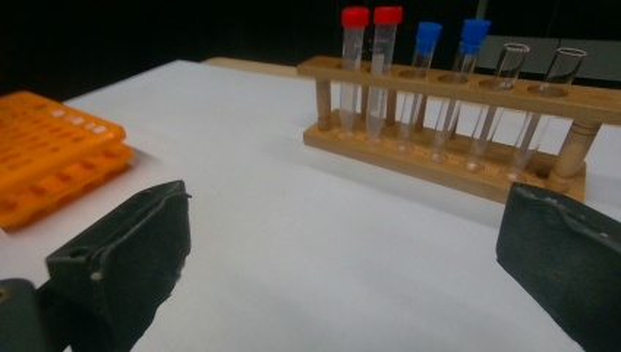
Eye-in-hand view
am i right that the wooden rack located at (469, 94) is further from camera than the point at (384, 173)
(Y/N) N.
